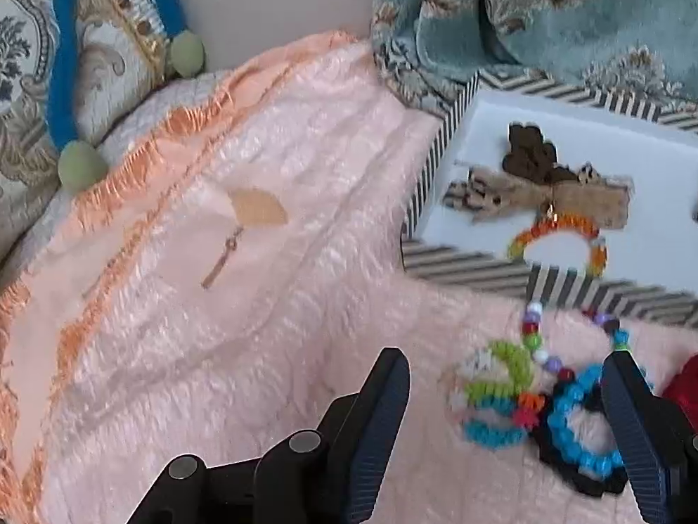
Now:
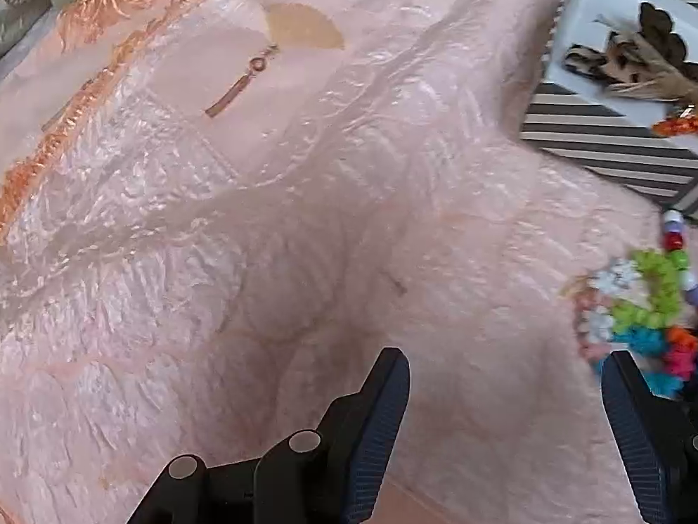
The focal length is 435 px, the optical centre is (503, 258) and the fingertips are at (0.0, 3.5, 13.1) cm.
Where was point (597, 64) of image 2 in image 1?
[465, 198]
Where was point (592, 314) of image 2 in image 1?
[453, 393]
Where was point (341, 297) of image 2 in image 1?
[292, 401]
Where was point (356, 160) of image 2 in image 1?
[292, 315]
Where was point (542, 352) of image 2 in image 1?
[423, 422]
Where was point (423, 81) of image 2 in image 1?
[333, 249]
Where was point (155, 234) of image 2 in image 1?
[181, 372]
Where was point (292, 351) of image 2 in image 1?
[267, 433]
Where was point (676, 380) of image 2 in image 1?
[523, 431]
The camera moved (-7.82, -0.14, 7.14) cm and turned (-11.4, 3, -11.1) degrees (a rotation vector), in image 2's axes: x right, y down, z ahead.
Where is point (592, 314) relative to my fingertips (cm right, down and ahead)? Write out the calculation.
Match in image 1: (453, 393)
Lens distortion: small
Without the rotation = (453, 393) rotated by (11.4, -3, 11.1) degrees = (416, 290)
Parallax in x = 416 - 592 = -176 px
Pixels from centre = 416 - 503 = -87 px
Depth = (focal length × move right - pixels from centre × move ahead) / parallax = (435 × (-7.82) - (-87) × 7.14) / (-176) = (-3401.7 - (-621.18)) / (-176) = -2780.52 / (-176) = 15.8 cm
Right of the camera = (x - centre x) × depth / focal length = (592 - 503) × 15.8 / 435 = 3.2 cm
Down from the camera = (y - centre y) × depth / focal length = (314 - 258) × 15.8 / 435 = 2.0 cm
Offset = (right, down, depth) - fingertips = (3.2, 2.0, 15.8) - (0.0, 3.5, 13.1) = (3.2, -1.5, 2.7) cm
If I closed now, would that point be between the fingertips? no
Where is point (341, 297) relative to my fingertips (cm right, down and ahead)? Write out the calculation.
Match in image 1: (292, 401)
Lens distortion: too large to triangulate
Estimated depth ≈ 13.0 cm
Right of the camera ≈ -5.1 cm
Down from the camera ≈ 1.2 cm
Offset = (right, down, depth) - fingertips = (-5.1, 1.2, 13.0) - (0.0, 3.5, 13.1) = (-5.1, -2.3, -0.1) cm
If I closed now, would that point be between the fingertips? no
